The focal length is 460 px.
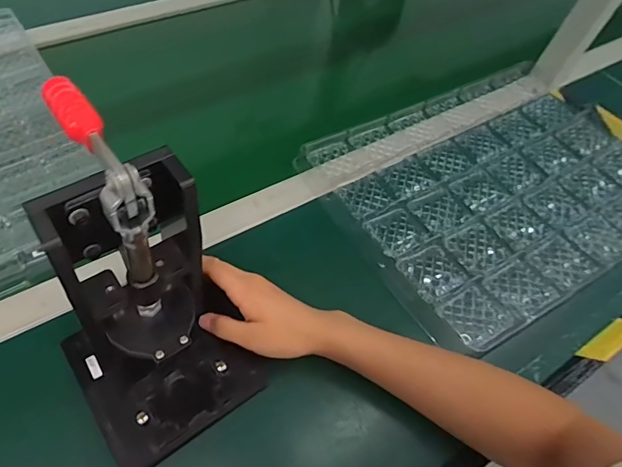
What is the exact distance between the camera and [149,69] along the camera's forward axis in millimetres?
1035

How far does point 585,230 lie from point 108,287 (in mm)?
556

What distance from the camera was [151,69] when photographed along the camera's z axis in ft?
3.40

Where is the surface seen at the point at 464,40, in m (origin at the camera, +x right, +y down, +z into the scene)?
(0.356, -0.457, 1.135)

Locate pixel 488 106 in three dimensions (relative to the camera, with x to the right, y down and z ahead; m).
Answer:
(0.260, -0.191, 0.730)

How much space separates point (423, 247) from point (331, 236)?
0.10m

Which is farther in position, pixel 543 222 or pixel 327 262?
pixel 543 222

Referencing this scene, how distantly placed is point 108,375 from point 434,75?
1199mm

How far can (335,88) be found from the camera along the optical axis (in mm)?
1221

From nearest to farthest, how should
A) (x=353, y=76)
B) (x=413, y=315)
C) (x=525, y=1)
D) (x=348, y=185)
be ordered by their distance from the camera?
(x=413, y=315), (x=348, y=185), (x=525, y=1), (x=353, y=76)

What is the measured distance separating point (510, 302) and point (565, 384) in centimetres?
8.6

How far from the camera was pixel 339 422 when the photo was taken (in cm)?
41.1

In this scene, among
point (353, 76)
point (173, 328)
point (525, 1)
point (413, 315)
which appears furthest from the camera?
point (353, 76)

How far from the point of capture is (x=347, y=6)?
3.701ft

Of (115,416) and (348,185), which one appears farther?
(348,185)

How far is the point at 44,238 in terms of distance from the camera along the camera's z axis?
23.3 centimetres

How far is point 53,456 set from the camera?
339mm

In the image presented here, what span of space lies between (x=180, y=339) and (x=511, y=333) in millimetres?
336

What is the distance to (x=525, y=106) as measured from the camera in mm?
744

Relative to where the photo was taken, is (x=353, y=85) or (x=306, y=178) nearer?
(x=306, y=178)

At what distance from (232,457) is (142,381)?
0.10m

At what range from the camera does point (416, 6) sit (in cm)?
127.3

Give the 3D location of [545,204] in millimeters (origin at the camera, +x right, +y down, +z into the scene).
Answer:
(290, -38, 631)
